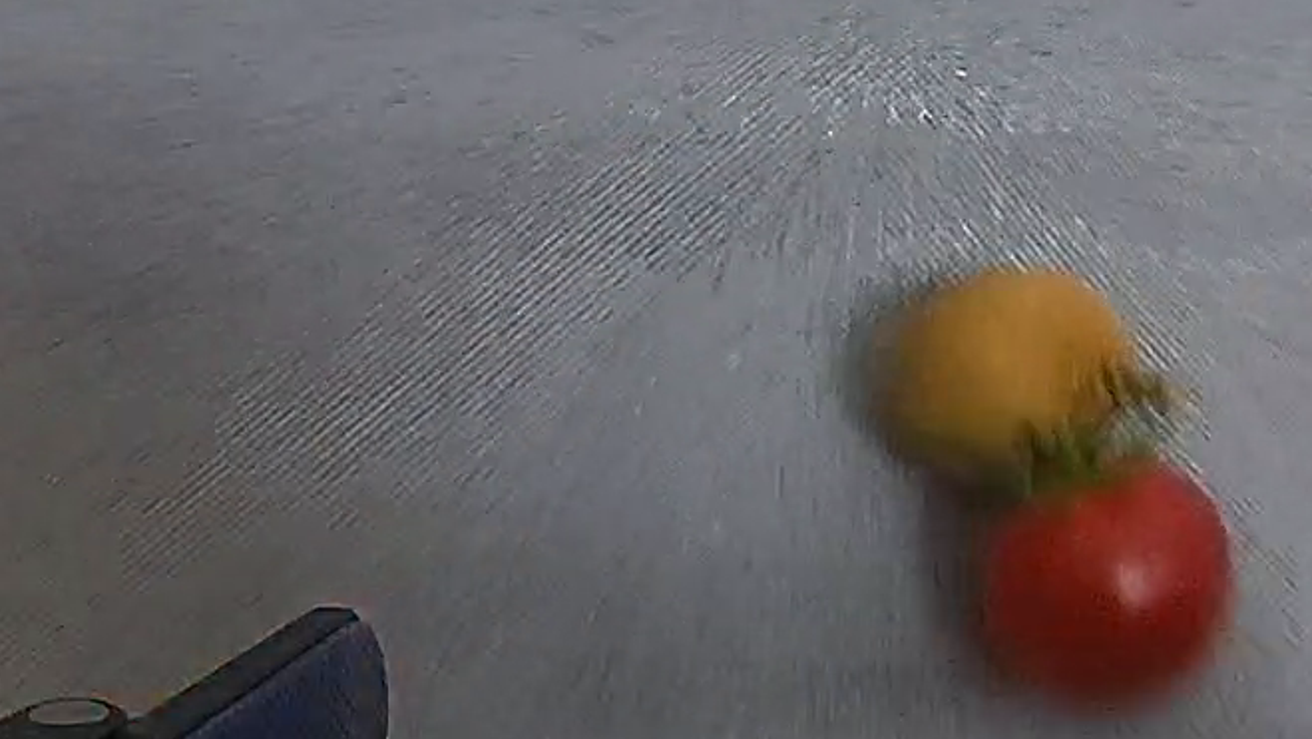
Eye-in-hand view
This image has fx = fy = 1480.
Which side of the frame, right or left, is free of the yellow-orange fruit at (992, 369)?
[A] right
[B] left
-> [B]
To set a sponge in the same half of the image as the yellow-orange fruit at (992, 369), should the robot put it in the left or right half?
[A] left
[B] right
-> [B]
